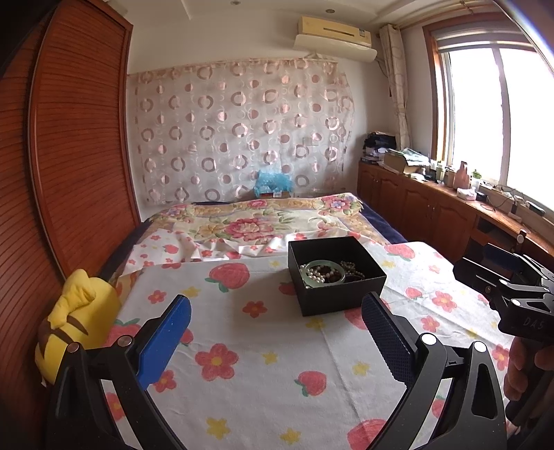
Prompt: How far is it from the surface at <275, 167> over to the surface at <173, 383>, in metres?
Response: I get 2.116 metres.

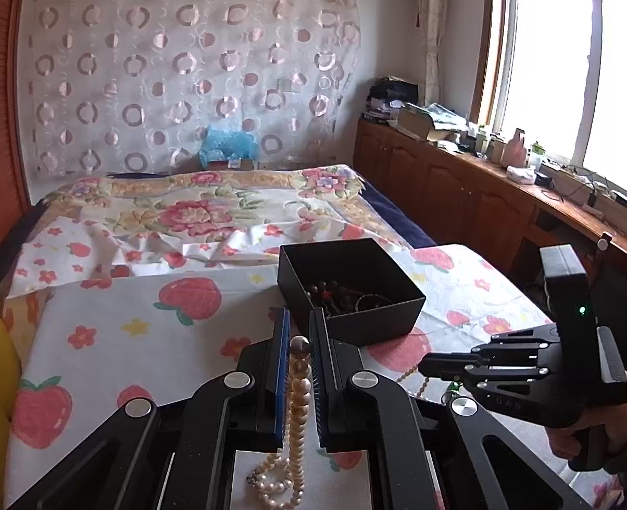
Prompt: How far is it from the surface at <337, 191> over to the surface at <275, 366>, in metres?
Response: I get 1.401 metres.

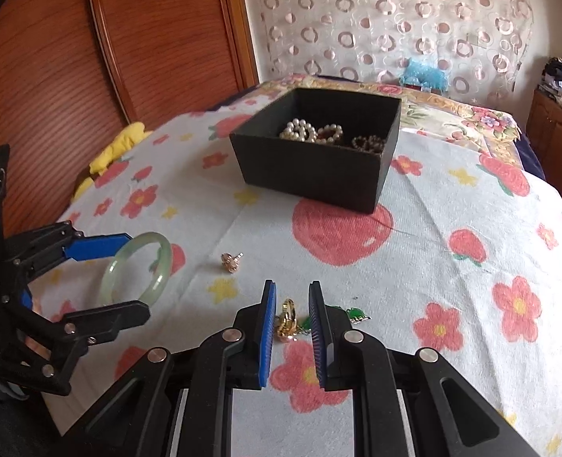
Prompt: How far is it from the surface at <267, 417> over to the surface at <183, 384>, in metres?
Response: I get 0.071 metres.

